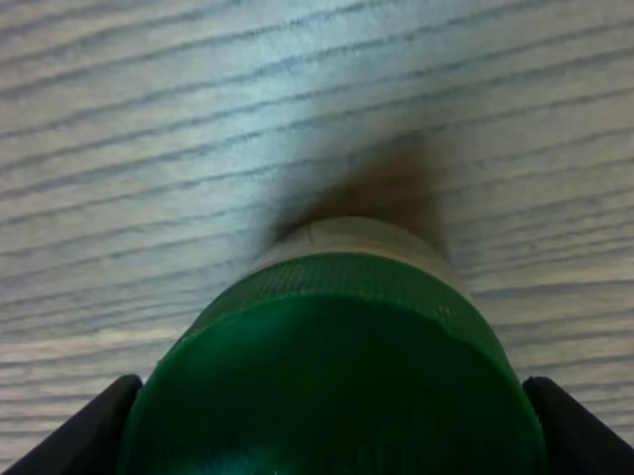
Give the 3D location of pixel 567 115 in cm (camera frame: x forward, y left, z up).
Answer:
(15.1, -7.5, 3.6)

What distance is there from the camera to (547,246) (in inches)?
6.36

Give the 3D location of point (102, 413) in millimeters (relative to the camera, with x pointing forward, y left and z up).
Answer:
(81, 31, -26)

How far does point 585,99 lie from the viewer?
15.0cm

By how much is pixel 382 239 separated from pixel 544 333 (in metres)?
0.067

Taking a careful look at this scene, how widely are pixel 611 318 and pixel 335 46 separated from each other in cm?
12.2

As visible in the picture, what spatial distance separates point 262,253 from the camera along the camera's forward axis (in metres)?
0.168

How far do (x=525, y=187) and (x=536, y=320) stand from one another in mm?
44

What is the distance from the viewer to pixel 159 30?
154mm

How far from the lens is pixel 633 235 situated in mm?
159

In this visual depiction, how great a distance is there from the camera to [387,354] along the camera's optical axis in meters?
0.071

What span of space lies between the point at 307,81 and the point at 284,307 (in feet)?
0.326

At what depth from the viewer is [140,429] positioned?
0.247 feet

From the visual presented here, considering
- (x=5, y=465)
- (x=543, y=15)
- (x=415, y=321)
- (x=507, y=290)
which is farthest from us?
(x=5, y=465)

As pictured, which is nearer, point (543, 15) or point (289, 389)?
point (289, 389)

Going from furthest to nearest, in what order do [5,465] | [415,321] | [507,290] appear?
[5,465] > [507,290] > [415,321]

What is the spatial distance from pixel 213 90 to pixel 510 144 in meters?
0.090

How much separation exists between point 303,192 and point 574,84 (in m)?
0.086

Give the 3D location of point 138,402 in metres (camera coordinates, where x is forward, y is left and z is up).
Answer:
(0.076, 0.024, -0.023)

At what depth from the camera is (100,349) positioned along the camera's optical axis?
180mm

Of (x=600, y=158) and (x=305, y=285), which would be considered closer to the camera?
(x=305, y=285)

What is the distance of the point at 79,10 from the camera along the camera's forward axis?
154mm

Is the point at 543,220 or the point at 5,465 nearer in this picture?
the point at 543,220
